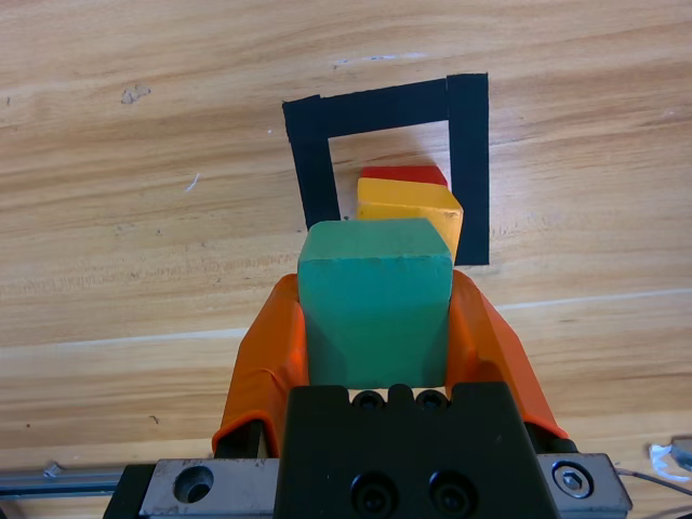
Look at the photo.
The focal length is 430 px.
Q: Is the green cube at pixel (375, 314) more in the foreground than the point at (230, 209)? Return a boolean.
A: True
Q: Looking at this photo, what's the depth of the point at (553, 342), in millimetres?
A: Roughly 262 millimetres
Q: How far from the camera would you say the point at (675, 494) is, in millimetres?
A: Roughly 306 millimetres
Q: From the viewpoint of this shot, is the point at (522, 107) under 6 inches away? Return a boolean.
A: False
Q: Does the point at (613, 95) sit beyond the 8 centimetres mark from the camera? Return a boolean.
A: True
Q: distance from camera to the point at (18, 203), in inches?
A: Roughly 10 inches
